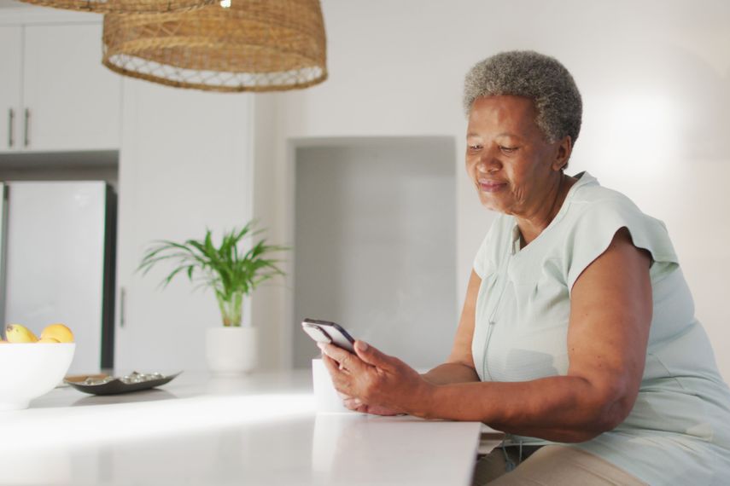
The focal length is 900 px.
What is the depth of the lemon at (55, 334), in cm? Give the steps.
Opposite edges: (40, 335), (74, 336)
True size ≈ 5.7 cm
Size in the image = √((74 - 40)² + (336 - 335)²) = 34 px
Distance = focal length × true size / size in the image = 900 × 5.7 / 34 = 150.9 cm
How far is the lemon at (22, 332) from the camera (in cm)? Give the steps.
Opposite edges: (5, 338), (38, 338)
True size ≈ 5.4 cm
Size in the image = 38 - 5 = 33 px
Distance = focal length × true size / size in the image = 900 × 5.4 / 33 = 147.3 cm
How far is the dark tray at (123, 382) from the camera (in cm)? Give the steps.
Opposite edges: (69, 385), (181, 373)
True size ≈ 22.1 cm
Size in the image = √((181 - 69)² + (385 - 373)²) = 113 px
Distance = focal length × true size / size in the image = 900 × 22.1 / 113 = 176.0 cm
